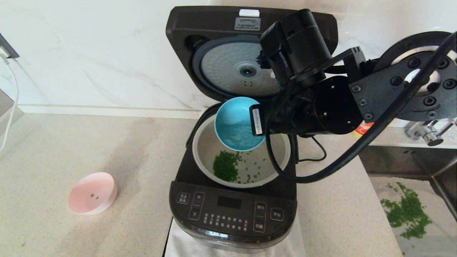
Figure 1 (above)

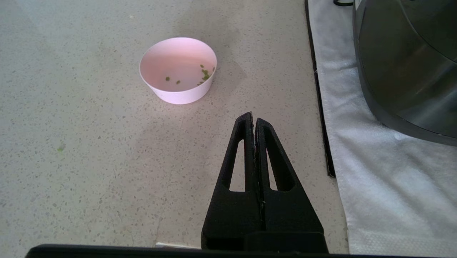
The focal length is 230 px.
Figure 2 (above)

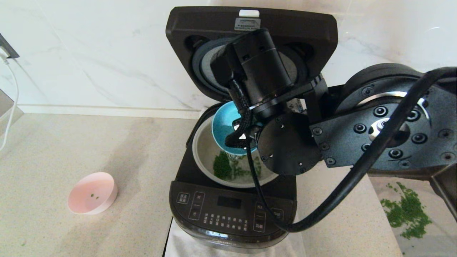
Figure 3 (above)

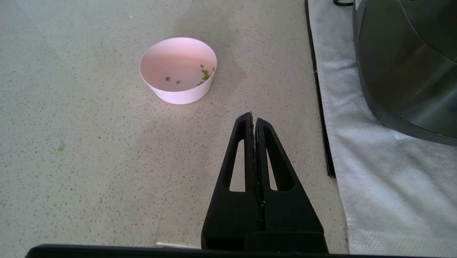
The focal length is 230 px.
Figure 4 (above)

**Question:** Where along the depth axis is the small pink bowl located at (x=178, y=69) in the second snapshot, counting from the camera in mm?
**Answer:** 406mm

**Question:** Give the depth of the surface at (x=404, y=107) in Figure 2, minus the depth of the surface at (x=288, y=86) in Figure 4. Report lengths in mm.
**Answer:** -101mm

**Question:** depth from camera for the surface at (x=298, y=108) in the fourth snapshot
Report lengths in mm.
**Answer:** 366mm

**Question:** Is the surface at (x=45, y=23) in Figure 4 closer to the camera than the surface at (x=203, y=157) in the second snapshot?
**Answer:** nope

